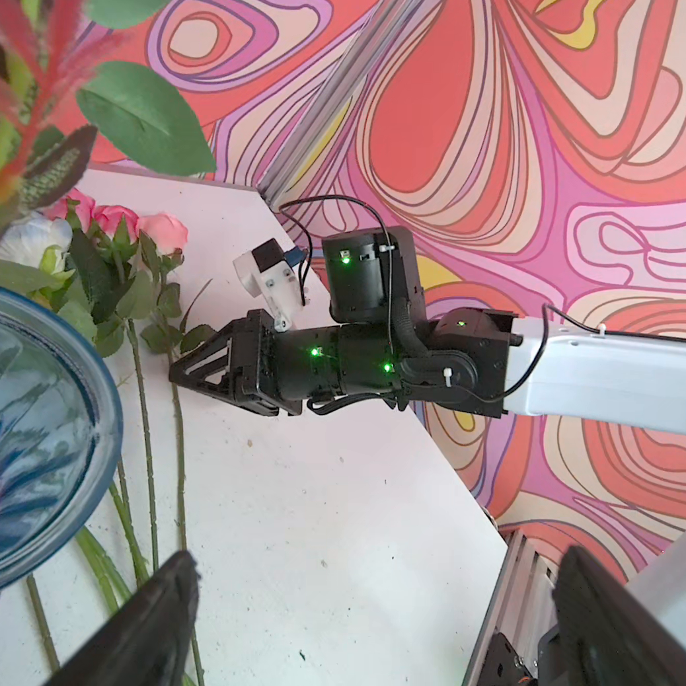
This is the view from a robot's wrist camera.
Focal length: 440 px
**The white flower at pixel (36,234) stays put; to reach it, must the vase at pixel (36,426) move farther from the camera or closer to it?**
farther

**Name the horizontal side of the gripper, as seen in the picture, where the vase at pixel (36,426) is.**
left

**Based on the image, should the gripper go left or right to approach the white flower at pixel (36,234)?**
left

